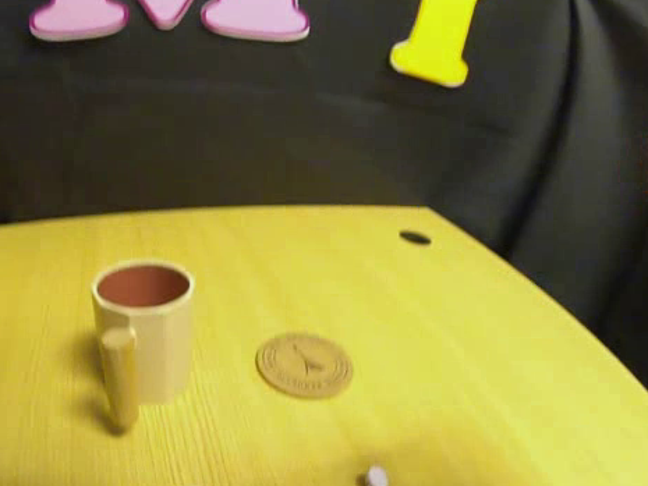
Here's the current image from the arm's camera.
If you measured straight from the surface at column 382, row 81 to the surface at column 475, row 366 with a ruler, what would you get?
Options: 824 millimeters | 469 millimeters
469 millimeters
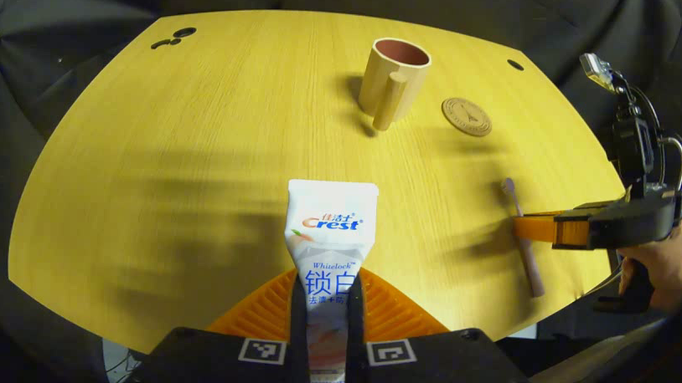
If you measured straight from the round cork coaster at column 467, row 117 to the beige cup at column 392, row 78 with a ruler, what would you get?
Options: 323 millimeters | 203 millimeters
203 millimeters
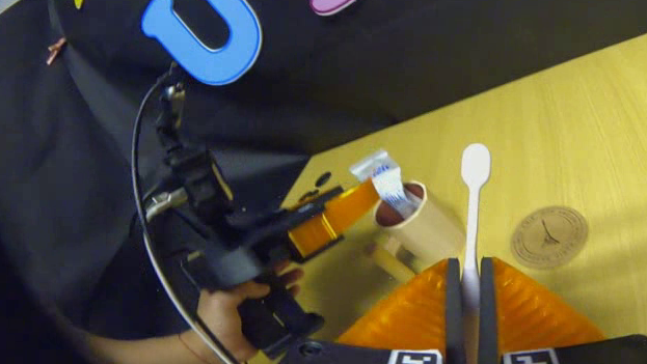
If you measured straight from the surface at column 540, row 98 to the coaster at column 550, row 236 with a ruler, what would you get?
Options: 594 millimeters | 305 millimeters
305 millimeters
